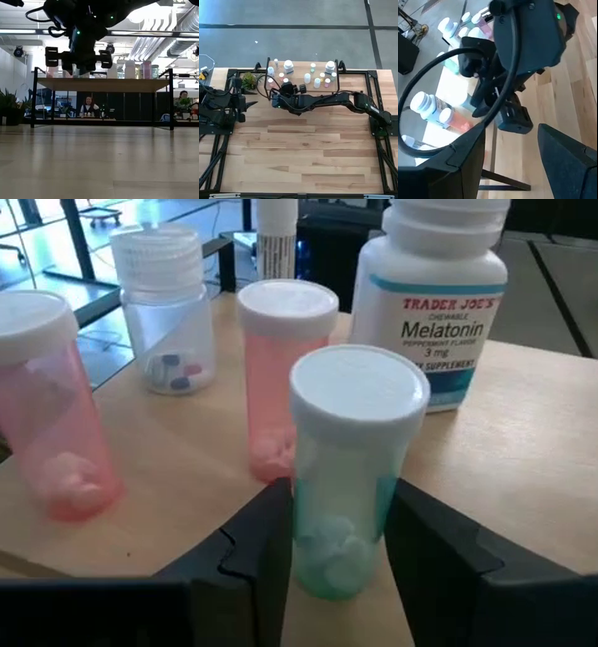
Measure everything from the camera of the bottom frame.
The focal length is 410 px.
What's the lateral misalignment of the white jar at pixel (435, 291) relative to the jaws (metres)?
That's 0.03 metres right.

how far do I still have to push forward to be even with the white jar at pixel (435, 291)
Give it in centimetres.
4 centimetres more.

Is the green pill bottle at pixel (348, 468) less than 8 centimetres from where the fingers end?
Yes

